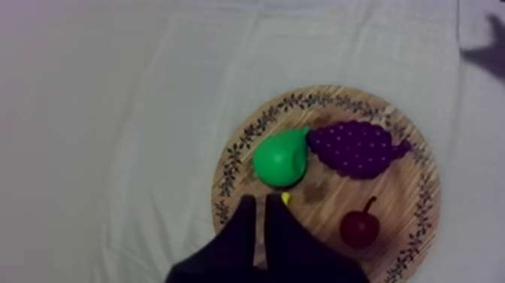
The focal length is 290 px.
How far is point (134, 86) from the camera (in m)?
0.546
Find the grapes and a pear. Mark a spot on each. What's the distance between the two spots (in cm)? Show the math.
Grapes: at (353, 149), depth ~ 34.0 cm
Pear: at (280, 157), depth ~ 36.3 cm
Gap in the image plane ~ 8.8 cm
Depth gap = 36.3 - 34.0 = 2.3 cm
Distance = sqrt(gap in the image plane**2 + depth gap**2) = sqrt(8.8**2 + 2.3**2) = 9.1 cm
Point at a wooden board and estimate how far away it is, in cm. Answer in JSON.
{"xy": [398, 196], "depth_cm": 34.9}
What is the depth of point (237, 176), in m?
0.434
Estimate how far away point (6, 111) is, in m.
0.325
